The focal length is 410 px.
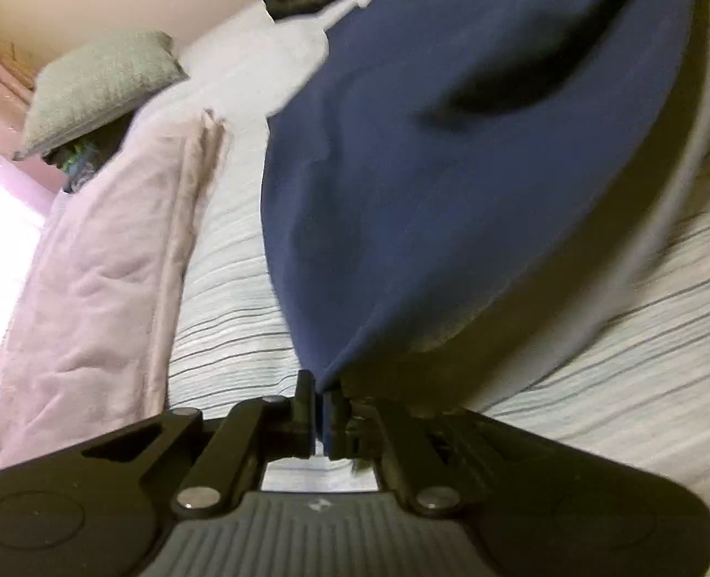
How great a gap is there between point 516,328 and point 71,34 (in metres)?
1.959

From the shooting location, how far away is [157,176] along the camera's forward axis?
0.366 m

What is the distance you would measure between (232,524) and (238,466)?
1.5 centimetres

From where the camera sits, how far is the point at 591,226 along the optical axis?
176mm

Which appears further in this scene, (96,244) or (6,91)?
(6,91)

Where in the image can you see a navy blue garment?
(481, 141)

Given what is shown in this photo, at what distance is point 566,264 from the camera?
0.179 m

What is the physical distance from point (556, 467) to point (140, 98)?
844 mm

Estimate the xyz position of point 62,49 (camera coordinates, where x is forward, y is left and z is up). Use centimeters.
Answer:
(119.7, 125.2, 106.4)

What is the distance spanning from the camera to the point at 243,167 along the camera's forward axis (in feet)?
1.250

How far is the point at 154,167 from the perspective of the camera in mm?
373

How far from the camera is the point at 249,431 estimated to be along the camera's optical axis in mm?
81

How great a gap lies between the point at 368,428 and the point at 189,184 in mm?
347

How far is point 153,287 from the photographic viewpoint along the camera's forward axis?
0.298m

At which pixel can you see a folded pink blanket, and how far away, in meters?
(97, 272), 0.309 meters

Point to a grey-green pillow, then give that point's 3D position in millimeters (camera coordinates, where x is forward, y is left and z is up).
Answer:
(102, 85), at (614, 487, 405)

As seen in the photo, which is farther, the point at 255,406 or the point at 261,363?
the point at 261,363

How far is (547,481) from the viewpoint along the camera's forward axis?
6.2 centimetres

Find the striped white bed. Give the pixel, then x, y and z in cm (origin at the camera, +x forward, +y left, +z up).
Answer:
(228, 316), at (28.0, 8.9, -2.0)

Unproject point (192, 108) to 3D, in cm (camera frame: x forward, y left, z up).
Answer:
(55.0, 24.7, 27.9)

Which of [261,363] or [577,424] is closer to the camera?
[577,424]
